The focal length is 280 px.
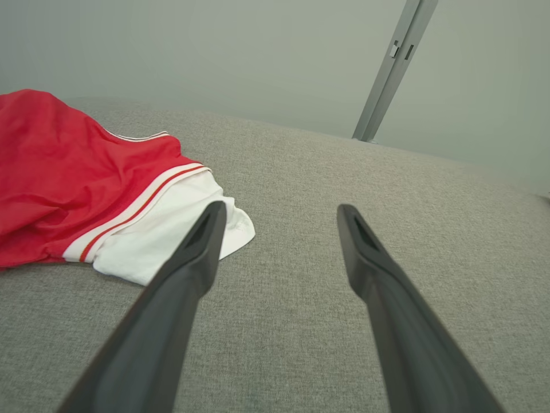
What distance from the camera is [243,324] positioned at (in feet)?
0.603

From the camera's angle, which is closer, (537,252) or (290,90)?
(537,252)

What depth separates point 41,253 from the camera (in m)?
0.173

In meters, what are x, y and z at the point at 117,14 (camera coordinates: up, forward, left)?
(0.359, 0.494, 0.294)

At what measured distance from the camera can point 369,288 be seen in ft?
0.271

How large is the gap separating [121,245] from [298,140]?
0.283 metres

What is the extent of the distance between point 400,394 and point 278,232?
0.187m

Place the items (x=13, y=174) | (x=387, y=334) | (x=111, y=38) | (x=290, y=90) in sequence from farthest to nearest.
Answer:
(x=290, y=90) → (x=111, y=38) → (x=13, y=174) → (x=387, y=334)

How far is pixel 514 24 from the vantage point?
23.82 inches

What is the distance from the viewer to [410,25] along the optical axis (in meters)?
0.599

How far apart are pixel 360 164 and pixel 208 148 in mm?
200

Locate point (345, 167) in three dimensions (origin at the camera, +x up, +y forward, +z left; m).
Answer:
(0.049, 0.356, -0.090)

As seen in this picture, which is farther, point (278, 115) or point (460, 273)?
point (278, 115)

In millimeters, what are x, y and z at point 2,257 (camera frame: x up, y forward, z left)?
(-32, 164, 169)

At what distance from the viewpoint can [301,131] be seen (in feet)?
1.420

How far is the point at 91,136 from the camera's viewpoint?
0.274m

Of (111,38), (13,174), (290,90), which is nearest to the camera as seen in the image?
(13,174)

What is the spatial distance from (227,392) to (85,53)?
652 millimetres

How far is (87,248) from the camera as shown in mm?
181

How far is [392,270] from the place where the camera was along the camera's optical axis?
8.0 centimetres

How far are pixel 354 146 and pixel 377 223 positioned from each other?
0.588 feet

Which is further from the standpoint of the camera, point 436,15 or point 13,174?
point 436,15

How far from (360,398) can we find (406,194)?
23.9 centimetres
